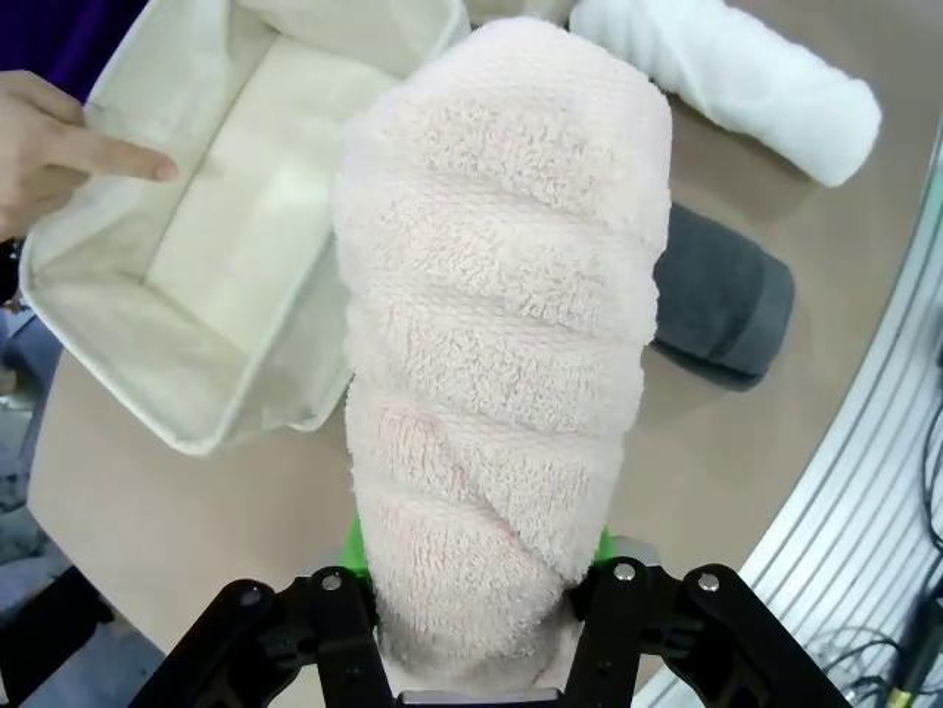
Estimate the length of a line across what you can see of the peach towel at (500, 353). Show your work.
Physical size ≈ 5.4 cm
Opposite edges: (347, 349), (640, 357)
Apparent size = sqrt((640 - 347)^2 + (357 - 349)^2) = 293 px
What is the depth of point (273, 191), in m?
0.374
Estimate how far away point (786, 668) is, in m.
0.069
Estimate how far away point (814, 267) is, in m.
0.323
